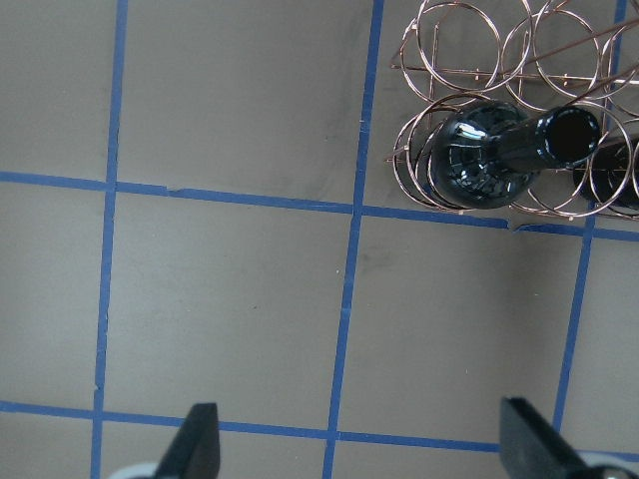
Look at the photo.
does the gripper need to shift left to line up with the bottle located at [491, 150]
Nope
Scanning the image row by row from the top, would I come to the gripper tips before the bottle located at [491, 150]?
Nope
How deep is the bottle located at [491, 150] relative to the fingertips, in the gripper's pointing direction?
4.7 inches
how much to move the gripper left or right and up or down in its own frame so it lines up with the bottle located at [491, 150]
Right: 3.4 inches and up: 4.0 inches
